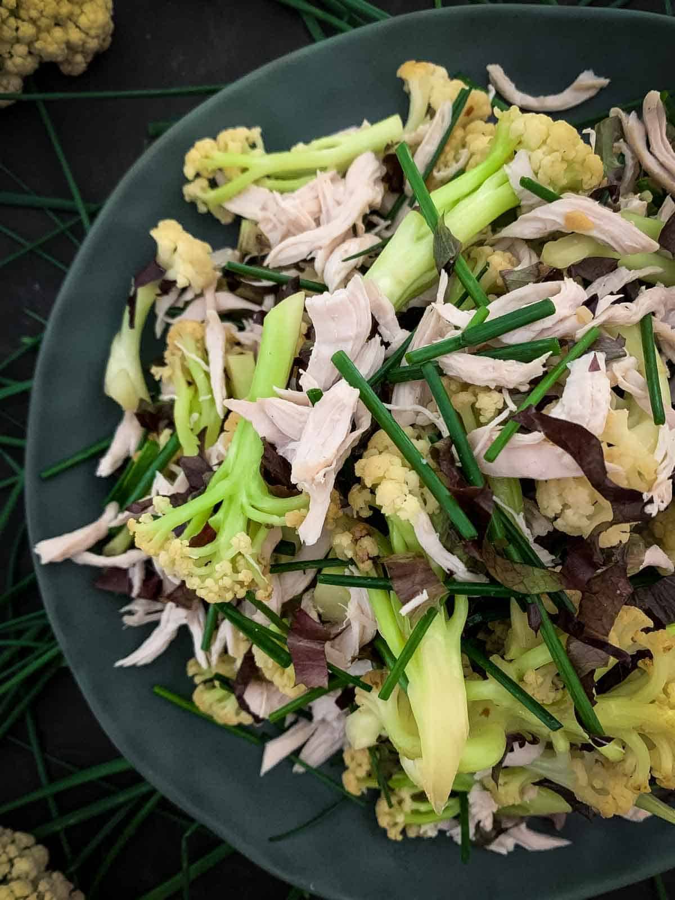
<question>How much farther off is point (86, 320) than the red-purple leaf at (587, 462)? I need it in centimetres. A rough figure will do. Reply in plain English.</question>
<answer>10 cm farther.</answer>
<question>Checking: how far is the chive at (404, 445) from my camera right now? I need it in centimetres. A rough figure will do. Reply in plain English.</question>
<answer>Close to 30 cm.</answer>
<question>I need to know: is the shredded chicken at (583, 224) over 20 cm from the camera? Return a boolean.</question>
<answer>True</answer>
<question>For this image, determine the depth of the yellow cauliflower floret at (554, 151). I need it in centimetres. A rough figure will do. Reply in plain English.</question>
<answer>32 cm from the camera.</answer>
